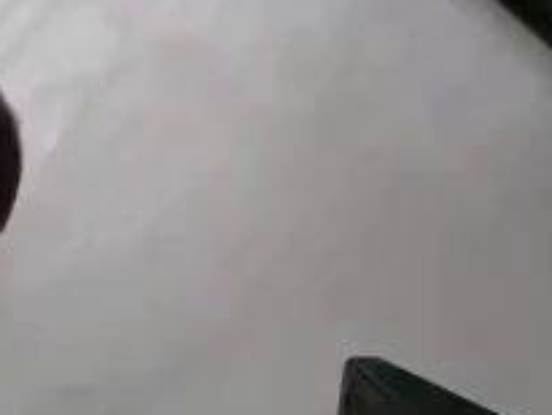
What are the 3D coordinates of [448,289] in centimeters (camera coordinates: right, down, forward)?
(6.3, 3.2, 35.7)

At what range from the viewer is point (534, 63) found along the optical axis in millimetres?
458

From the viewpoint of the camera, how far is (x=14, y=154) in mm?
219

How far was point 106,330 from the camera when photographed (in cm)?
26.2

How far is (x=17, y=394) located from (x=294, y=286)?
112 millimetres

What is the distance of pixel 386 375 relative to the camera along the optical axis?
0.104m

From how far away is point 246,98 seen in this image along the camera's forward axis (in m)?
0.337

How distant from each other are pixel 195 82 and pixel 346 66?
0.256 feet

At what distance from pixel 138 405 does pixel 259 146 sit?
4.52 inches

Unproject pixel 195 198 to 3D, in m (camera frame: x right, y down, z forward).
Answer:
(-0.029, -0.003, 0.304)

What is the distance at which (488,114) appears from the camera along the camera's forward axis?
42.0cm

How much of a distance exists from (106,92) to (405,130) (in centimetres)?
13.7

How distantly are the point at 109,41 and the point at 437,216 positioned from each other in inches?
5.91

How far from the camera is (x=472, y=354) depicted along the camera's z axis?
351 millimetres

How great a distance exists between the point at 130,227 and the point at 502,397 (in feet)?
0.524

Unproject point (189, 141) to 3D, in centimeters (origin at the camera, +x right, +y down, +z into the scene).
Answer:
(-3.1, -2.3, 31.3)

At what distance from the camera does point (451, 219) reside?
1.233 feet

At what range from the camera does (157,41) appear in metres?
0.323
